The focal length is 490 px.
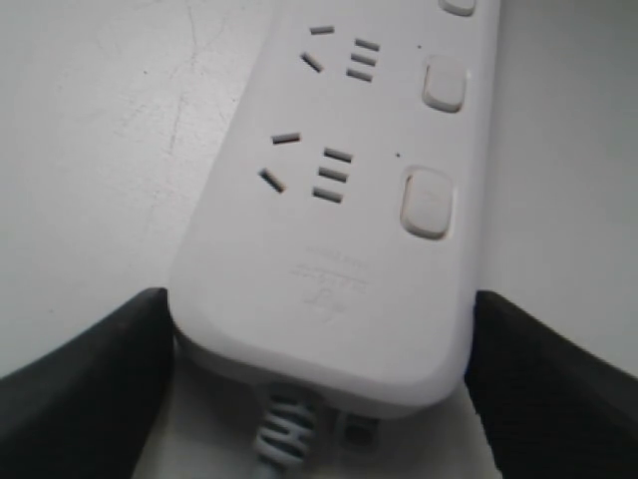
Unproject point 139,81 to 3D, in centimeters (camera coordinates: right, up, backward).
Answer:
(-5.7, 4.3, -15.7)

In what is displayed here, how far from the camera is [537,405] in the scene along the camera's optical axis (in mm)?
89

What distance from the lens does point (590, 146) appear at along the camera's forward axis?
0.558 ft

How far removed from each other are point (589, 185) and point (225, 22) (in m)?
0.135

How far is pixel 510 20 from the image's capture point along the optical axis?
0.192m

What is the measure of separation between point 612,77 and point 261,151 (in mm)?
147

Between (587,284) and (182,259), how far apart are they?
0.117m

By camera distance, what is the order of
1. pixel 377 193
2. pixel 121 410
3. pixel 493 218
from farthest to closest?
pixel 493 218 → pixel 377 193 → pixel 121 410

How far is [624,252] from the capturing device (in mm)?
153

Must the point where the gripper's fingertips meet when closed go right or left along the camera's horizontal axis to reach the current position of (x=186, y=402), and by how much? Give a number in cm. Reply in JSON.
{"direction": "left", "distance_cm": 3.3}

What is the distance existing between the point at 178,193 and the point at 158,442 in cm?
6.5

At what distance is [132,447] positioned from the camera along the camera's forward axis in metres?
0.101

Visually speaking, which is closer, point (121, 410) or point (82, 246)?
point (121, 410)

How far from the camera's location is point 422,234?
115mm

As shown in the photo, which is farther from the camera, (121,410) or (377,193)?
(377,193)

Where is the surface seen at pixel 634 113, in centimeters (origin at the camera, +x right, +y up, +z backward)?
(11.5, 3.8, -18.0)

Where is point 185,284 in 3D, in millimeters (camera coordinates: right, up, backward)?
(-27, -14, -102)

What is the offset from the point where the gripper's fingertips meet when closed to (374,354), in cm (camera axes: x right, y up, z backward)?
(1.0, 0.4, 2.0)

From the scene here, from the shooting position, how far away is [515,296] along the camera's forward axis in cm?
14.1

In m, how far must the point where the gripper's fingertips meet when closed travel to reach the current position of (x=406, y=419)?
0.028

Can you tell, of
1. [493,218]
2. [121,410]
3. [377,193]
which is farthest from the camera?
[493,218]

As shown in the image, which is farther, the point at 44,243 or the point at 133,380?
the point at 44,243

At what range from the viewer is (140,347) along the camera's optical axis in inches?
4.00

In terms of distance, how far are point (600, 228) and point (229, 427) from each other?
12.5cm

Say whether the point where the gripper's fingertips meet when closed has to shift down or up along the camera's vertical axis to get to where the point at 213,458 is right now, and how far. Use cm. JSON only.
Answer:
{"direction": "down", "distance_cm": 2.4}

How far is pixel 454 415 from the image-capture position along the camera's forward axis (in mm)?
126

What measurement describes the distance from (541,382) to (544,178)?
0.300ft
